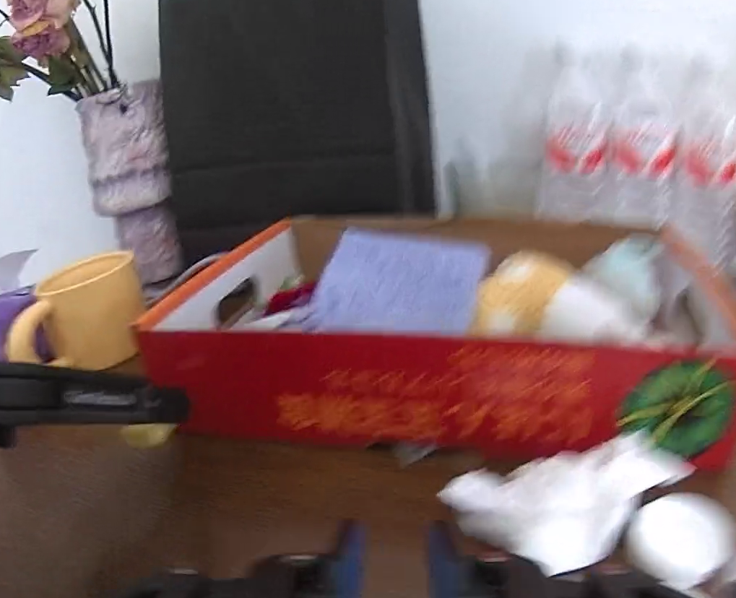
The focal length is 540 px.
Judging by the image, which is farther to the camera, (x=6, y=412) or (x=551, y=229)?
(x=551, y=229)

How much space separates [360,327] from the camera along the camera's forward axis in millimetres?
276

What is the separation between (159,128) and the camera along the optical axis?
55.9cm

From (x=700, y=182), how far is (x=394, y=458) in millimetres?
367

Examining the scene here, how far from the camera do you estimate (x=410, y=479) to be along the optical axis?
0.249m

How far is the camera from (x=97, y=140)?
543mm

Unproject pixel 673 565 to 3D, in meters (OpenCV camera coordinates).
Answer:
(0.115, 0.094, 0.158)

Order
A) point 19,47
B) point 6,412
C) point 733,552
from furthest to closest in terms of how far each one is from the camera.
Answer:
point 19,47 → point 733,552 → point 6,412

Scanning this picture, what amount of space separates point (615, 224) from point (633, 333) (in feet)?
0.409

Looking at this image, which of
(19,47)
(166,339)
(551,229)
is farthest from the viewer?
(19,47)

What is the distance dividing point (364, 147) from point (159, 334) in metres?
0.251

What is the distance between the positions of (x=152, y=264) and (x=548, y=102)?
1.527ft

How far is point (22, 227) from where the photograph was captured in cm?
82.8

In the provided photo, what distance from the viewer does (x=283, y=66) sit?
45.3 centimetres

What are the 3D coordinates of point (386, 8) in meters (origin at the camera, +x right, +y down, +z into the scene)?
(0.011, -0.244, 0.400)

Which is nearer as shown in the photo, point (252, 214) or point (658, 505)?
point (658, 505)

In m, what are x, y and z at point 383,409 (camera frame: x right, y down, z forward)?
(0.008, 0.053, 0.256)

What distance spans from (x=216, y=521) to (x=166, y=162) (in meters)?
0.454

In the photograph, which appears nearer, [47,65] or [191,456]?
[191,456]

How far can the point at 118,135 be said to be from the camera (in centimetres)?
53.9

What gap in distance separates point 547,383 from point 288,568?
172 millimetres

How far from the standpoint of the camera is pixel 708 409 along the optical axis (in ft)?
0.684

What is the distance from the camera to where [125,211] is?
573 mm
